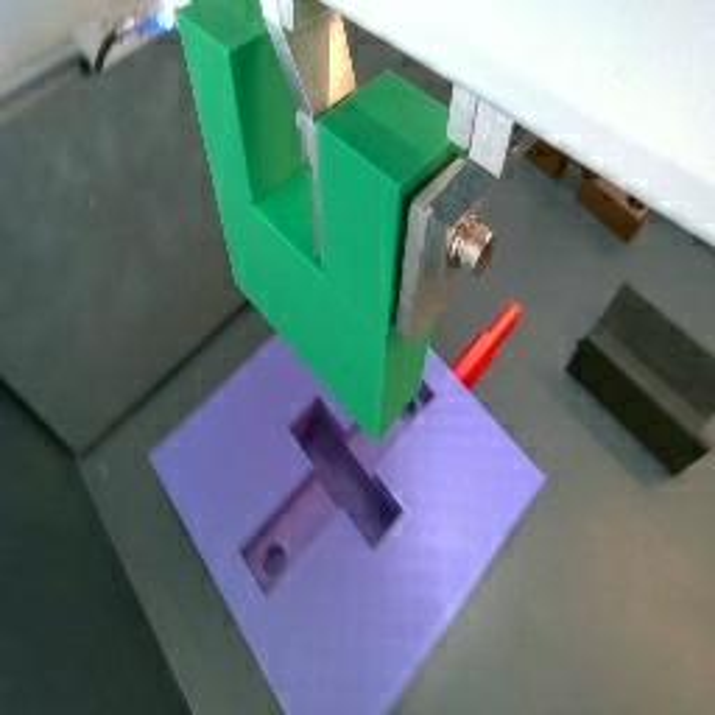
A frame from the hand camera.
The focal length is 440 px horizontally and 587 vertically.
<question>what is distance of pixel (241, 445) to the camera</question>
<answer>36.2 centimetres.</answer>
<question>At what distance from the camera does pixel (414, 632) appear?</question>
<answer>30.5 centimetres.</answer>
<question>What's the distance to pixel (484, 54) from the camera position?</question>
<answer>7.4 centimetres.</answer>
